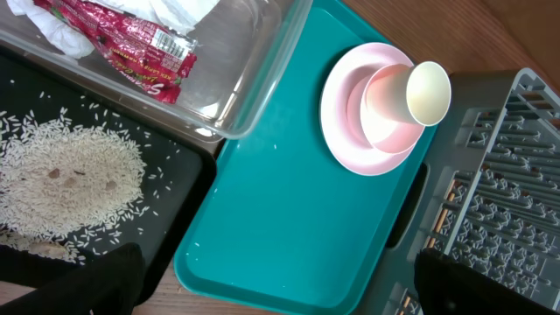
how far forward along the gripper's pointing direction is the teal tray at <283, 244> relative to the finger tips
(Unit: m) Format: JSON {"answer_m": 0.235}
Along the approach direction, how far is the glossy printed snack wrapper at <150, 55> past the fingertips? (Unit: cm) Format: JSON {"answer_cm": 21.6}
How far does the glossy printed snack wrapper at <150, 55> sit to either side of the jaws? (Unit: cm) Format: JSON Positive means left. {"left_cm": 12.5}
